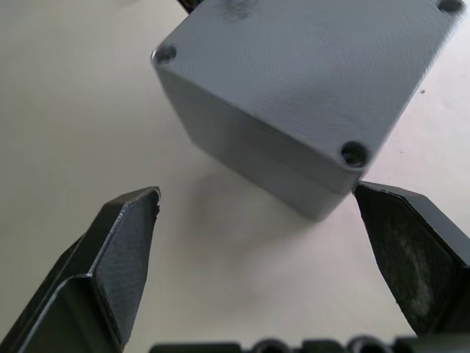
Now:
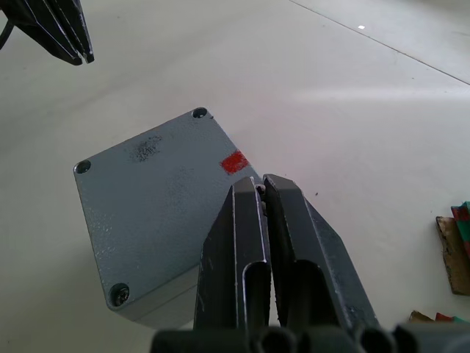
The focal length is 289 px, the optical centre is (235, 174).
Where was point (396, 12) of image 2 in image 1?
out of view
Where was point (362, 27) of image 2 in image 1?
out of view
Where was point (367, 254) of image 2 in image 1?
out of view
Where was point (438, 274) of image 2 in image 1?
out of view
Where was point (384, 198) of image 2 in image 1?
out of view
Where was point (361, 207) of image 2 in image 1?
out of view
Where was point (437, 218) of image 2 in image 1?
out of view
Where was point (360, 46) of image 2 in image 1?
out of view
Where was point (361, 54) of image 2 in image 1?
out of view
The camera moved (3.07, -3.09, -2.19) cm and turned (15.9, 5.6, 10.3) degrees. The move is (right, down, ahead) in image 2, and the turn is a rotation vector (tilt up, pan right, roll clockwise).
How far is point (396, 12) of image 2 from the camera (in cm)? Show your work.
In image 1: out of view, so can't triangulate
Estimated depth ≈ 27.8 cm
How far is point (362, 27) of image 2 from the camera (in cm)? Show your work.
In image 1: out of view, so can't triangulate
Estimated depth ≈ 26.9 cm
